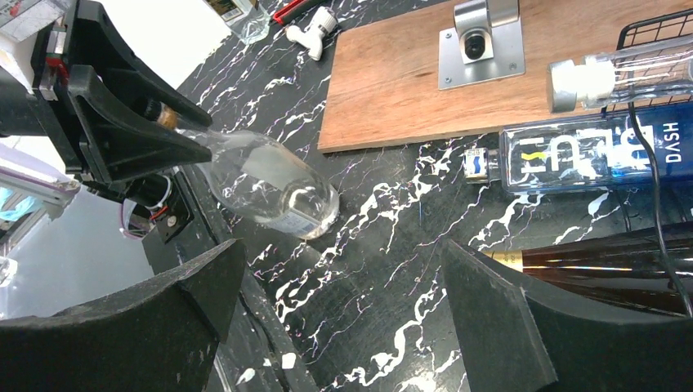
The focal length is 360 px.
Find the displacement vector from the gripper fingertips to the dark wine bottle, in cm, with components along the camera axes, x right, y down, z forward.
(19.9, 3.4, 11.6)
